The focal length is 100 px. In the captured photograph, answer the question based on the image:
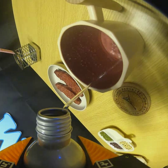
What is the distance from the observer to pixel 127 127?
253 mm

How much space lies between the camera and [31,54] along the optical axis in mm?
371

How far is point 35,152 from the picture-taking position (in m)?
0.07

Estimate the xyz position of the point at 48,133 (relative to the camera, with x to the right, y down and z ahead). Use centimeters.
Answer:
(-2.7, 4.6, 7.1)

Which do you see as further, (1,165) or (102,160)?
(102,160)

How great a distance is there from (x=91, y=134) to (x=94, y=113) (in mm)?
294

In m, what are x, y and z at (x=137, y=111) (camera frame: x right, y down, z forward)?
(0.122, 0.060, 0.195)

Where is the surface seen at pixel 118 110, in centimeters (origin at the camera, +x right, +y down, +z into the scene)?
(9.4, 7.5, 25.1)

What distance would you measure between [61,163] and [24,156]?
4.3 cm

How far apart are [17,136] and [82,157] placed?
586 mm

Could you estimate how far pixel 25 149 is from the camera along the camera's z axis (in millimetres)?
75

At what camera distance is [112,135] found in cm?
31.4

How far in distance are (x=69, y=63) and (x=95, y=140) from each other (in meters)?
0.58

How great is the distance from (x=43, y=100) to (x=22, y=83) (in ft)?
0.70

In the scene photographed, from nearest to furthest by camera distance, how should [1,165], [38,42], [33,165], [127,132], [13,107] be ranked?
[1,165] → [33,165] → [127,132] → [38,42] → [13,107]

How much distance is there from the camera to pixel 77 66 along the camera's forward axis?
0.397ft

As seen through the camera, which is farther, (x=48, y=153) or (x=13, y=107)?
(x=13, y=107)

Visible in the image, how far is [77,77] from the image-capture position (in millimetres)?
115

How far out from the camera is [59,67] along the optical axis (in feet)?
1.06

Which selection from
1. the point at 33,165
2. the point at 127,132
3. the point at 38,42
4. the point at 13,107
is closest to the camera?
the point at 33,165

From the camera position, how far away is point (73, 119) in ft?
1.85

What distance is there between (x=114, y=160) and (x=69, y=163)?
0.137 ft

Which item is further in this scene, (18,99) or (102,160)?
(18,99)
